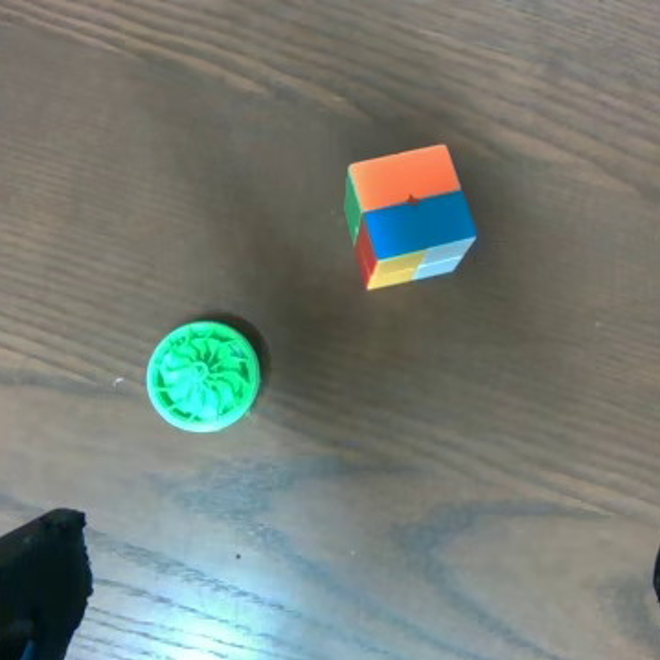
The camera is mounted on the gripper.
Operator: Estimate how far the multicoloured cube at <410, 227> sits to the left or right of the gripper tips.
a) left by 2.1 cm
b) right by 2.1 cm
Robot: b
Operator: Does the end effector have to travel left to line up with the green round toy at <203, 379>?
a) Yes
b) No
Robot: a
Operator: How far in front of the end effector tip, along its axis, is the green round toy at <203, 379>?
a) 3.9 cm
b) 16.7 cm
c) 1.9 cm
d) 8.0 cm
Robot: b
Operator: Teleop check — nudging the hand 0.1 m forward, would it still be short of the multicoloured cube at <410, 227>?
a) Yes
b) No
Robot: a
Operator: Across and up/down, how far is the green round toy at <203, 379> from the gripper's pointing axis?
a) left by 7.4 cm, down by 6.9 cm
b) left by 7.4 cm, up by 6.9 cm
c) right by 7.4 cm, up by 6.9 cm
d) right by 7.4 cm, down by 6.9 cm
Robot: a
